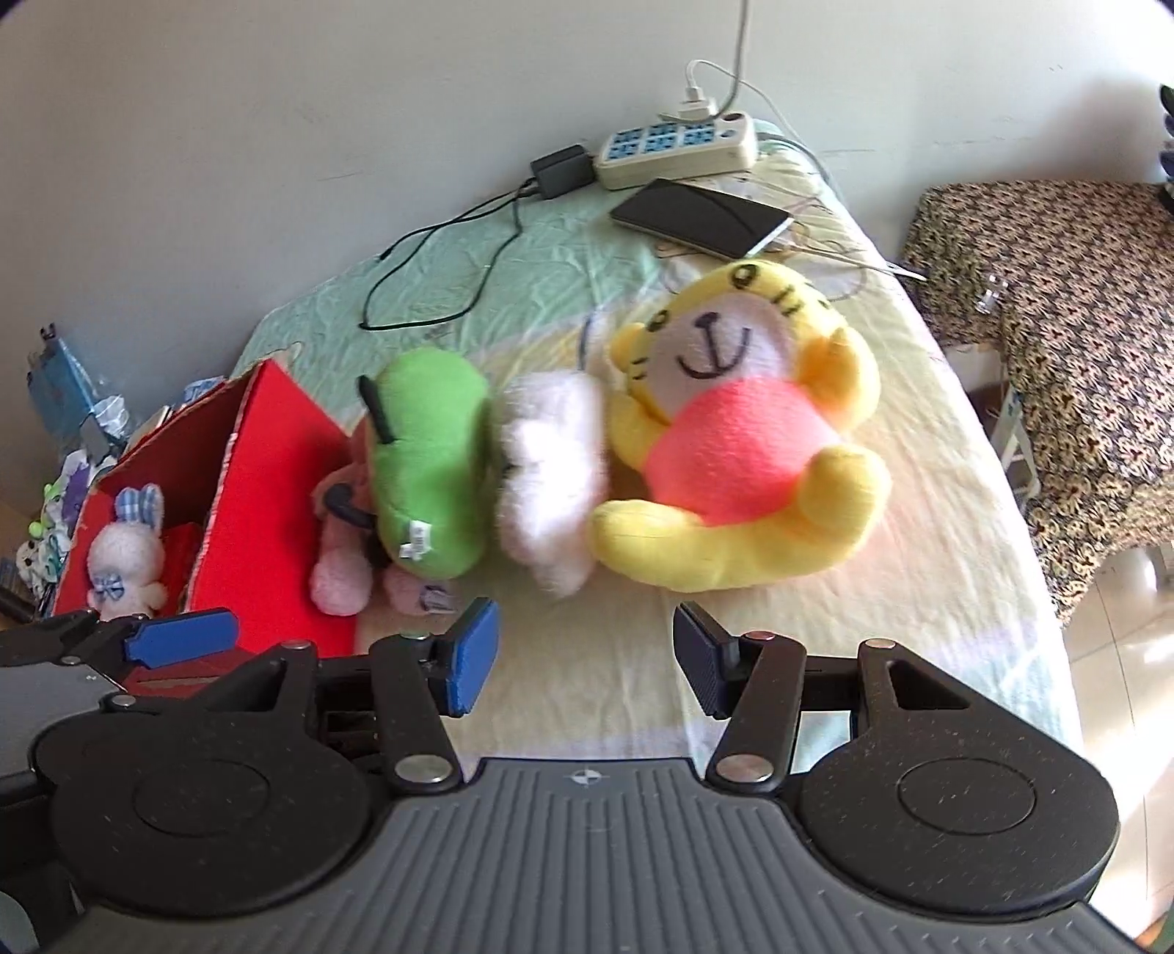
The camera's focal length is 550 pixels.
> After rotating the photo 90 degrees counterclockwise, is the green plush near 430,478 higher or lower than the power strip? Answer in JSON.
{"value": "lower"}
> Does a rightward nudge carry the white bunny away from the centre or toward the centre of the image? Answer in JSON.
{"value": "toward the centre"}
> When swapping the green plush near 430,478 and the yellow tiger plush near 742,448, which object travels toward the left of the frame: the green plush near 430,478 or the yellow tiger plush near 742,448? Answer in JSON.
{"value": "the yellow tiger plush"}
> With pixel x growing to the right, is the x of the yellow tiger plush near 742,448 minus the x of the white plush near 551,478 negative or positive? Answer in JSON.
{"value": "positive"}
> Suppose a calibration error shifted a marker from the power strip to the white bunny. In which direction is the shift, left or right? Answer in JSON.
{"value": "left"}
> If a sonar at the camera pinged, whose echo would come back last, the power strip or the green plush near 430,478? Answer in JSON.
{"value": "the power strip"}
